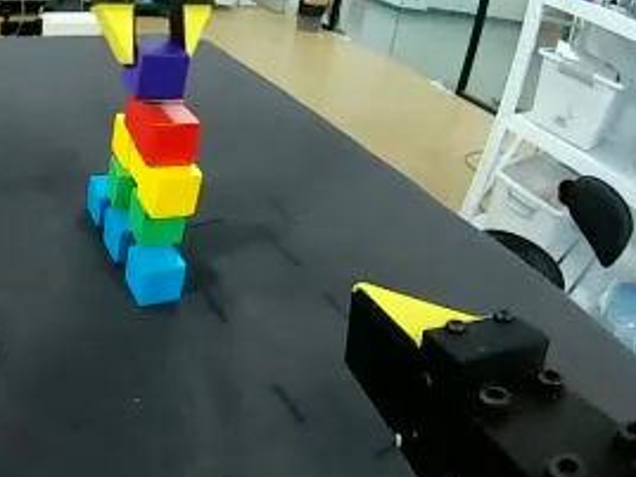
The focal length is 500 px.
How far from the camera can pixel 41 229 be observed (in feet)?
1.108

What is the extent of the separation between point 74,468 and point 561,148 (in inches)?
59.62

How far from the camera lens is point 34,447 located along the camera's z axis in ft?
0.686

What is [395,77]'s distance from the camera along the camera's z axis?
3638mm

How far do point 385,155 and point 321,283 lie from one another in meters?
2.142

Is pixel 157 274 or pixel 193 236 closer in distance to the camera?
pixel 157 274

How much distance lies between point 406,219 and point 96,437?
13.78 inches

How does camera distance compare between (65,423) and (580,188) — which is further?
(580,188)

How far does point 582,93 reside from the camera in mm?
1337

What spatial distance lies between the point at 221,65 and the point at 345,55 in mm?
3340

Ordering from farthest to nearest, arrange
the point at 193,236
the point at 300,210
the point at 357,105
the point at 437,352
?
the point at 357,105 → the point at 300,210 → the point at 193,236 → the point at 437,352

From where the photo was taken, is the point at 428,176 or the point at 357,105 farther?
the point at 357,105

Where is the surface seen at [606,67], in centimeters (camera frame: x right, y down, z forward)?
(97.7, -46.6, 138.5)

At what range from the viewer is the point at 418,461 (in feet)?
0.270

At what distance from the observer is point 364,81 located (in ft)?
10.982

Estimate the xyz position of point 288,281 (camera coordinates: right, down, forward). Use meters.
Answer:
(-0.021, 0.032, 0.376)

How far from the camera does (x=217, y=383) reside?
0.931 feet

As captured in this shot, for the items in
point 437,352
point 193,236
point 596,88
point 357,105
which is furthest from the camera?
point 357,105

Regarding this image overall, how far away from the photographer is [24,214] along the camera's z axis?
343 millimetres

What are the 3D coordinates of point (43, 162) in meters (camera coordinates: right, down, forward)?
(-0.248, -0.063, 0.406)

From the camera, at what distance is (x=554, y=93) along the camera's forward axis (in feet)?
4.613

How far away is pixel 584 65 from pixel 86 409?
5.130 feet

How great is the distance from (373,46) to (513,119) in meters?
3.061
